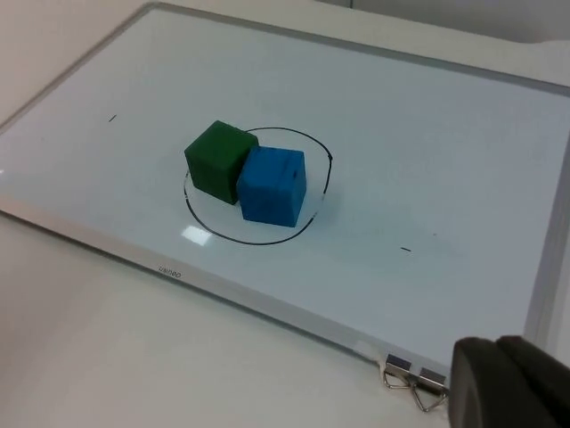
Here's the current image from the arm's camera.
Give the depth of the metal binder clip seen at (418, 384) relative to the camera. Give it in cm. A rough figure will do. About 39 cm.
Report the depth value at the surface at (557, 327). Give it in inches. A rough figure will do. About 16 in.
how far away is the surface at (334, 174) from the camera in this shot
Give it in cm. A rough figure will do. About 53 cm.
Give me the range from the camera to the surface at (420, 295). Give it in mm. About 437 mm.
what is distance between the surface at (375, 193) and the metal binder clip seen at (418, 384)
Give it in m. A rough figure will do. About 0.19 m.
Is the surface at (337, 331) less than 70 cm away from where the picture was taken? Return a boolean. True
